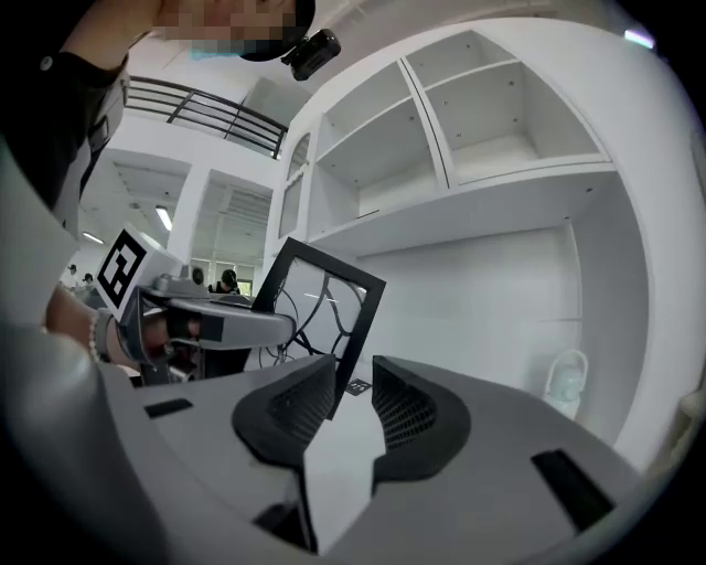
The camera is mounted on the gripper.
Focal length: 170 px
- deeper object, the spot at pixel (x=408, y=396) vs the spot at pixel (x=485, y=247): spot at pixel (x=485, y=247)
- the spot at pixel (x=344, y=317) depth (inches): 6.0
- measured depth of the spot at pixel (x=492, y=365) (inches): 13.4
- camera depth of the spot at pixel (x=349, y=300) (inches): 6.1
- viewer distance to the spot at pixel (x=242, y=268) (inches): 208.7
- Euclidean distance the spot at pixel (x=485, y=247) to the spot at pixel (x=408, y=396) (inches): 19.0
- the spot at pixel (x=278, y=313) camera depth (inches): 5.4
